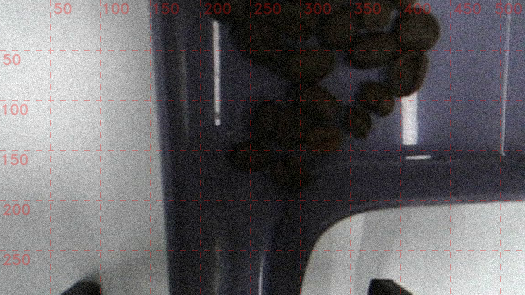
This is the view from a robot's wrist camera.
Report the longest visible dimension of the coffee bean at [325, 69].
14 mm end to end.

